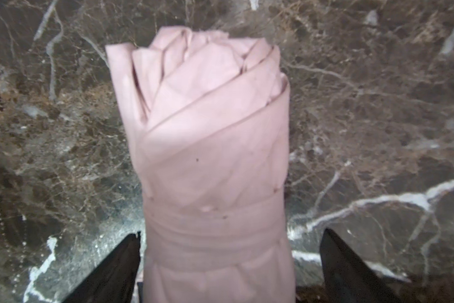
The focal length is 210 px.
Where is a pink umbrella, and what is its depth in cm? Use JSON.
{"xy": [201, 87], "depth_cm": 6.7}
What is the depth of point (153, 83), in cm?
6.9
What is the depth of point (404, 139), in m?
0.123
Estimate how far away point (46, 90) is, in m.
0.129
